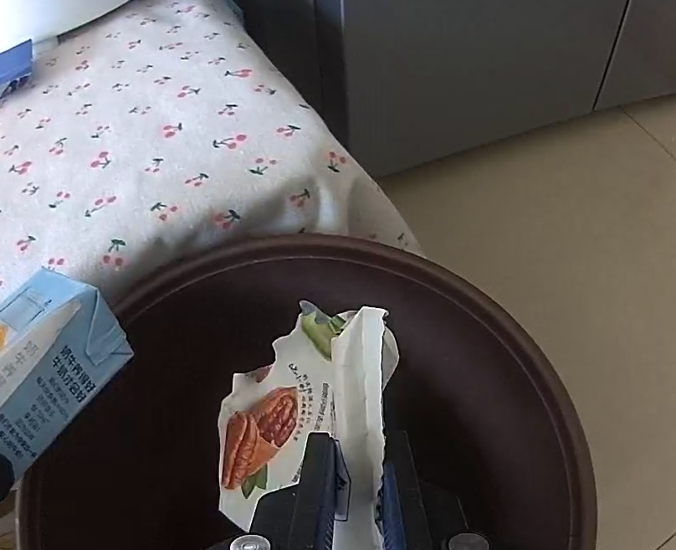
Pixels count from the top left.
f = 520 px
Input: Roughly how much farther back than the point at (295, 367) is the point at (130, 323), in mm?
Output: about 78 millimetres
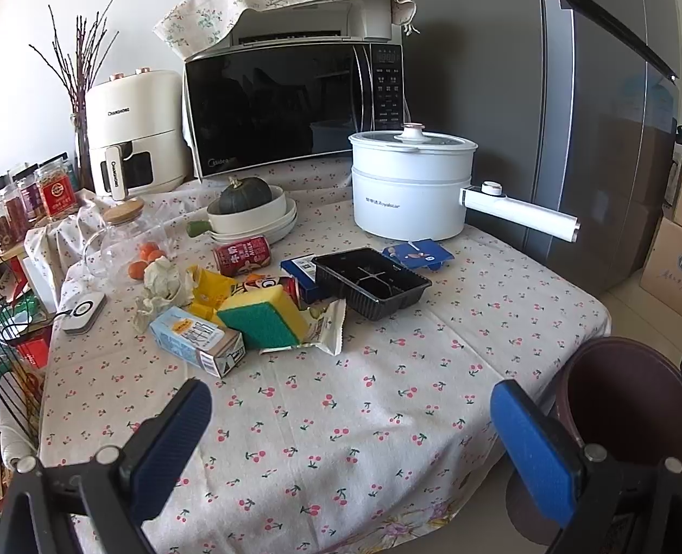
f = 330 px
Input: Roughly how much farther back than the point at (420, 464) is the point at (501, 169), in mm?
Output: about 412 millimetres
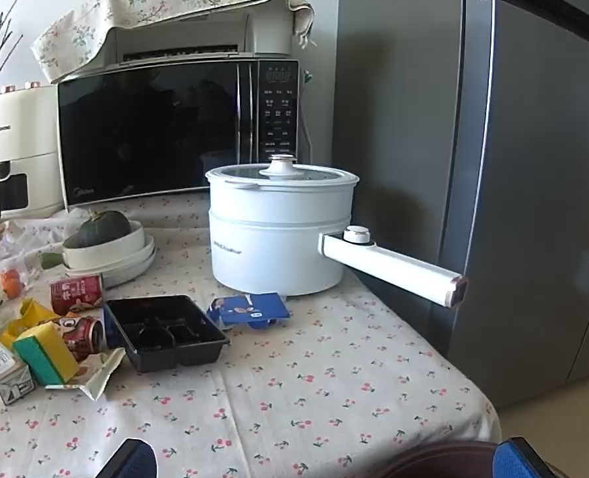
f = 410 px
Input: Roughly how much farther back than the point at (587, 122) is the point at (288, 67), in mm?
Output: about 176 millimetres
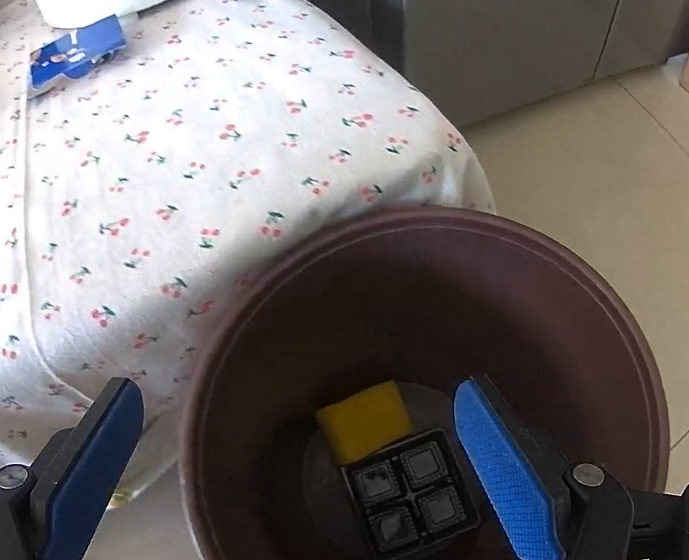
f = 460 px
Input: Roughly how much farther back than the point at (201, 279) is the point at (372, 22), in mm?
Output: about 255 millimetres
